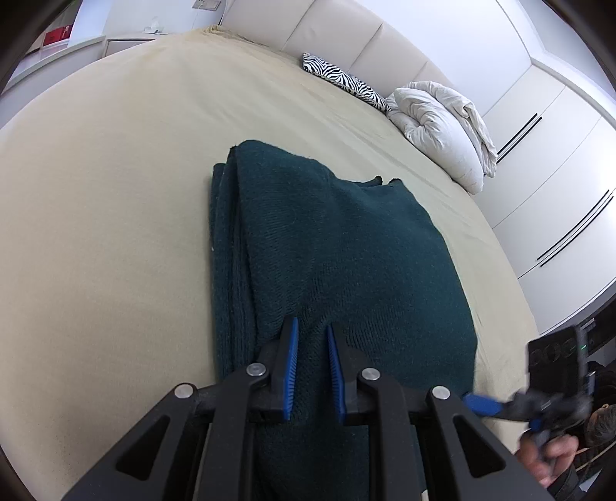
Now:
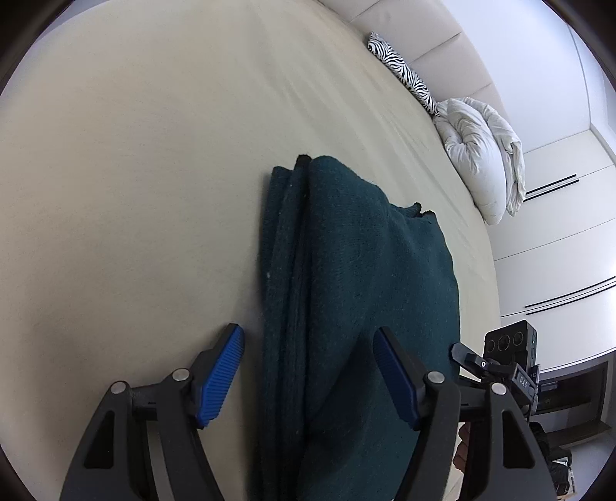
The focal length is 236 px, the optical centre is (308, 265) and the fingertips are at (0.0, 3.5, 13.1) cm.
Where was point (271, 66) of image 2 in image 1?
[206, 100]
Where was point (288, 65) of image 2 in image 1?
[221, 96]
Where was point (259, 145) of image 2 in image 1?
[201, 156]
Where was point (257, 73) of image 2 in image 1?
[194, 108]
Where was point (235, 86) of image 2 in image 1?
[176, 121]
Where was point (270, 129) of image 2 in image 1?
[209, 144]
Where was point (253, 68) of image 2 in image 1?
[189, 105]
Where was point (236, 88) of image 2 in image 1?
[177, 122]
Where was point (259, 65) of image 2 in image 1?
[195, 102]
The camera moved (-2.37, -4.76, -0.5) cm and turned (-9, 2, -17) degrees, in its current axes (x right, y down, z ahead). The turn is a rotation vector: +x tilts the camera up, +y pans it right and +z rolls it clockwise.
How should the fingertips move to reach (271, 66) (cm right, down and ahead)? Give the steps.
Same point in image 1: (206, 100)
Lens distortion: too large to triangulate
Depth by eye ≈ 17.1 cm
Right of the camera ≈ -3.6 cm
Down from the camera ≈ -19.8 cm
From the fingertips = (right, down, depth) − fingertips = (-3.6, -19.8, 17.1) − (0.0, 3.5, 13.1) = (-3.6, -23.3, 4.0) cm
Between the fingers? no
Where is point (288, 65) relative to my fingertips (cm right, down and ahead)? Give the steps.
Same point in image 1: (221, 96)
Lens distortion: too large to triangulate
Depth by eye ≈ 19.0 cm
Right of the camera ≈ -2.2 cm
Down from the camera ≈ -22.1 cm
From the fingertips = (right, down, depth) − fingertips = (-2.2, -22.1, 19.0) − (0.0, 3.5, 13.1) = (-2.2, -25.6, 5.9) cm
Between the fingers? no
